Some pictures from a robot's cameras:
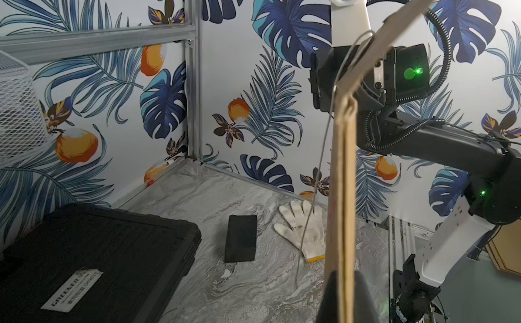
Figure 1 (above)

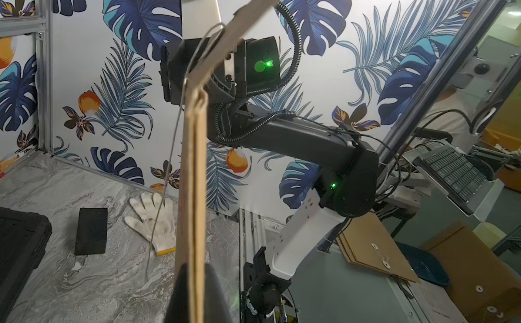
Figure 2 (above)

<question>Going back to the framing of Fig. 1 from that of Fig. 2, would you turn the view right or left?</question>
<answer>Left</answer>
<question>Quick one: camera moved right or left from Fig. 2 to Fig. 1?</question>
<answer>Left</answer>
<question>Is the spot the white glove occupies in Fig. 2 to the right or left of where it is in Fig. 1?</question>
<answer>Left</answer>
